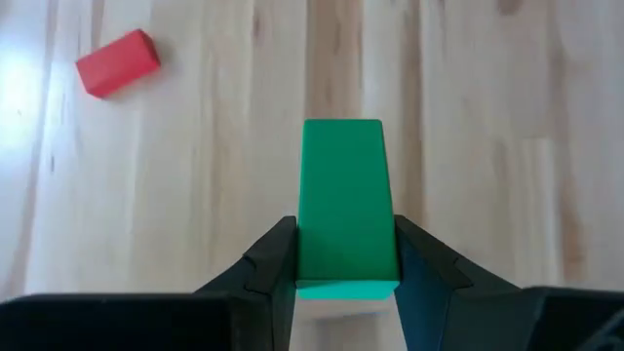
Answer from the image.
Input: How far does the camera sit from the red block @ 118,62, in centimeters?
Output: roughly 24.9 centimeters
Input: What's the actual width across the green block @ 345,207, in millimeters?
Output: roughly 30 millimeters
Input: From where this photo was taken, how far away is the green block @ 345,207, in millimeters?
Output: roughly 100 millimeters
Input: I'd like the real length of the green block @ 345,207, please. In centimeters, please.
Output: roughly 6.3 centimeters
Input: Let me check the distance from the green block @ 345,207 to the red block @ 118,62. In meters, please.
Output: roughly 0.244 meters
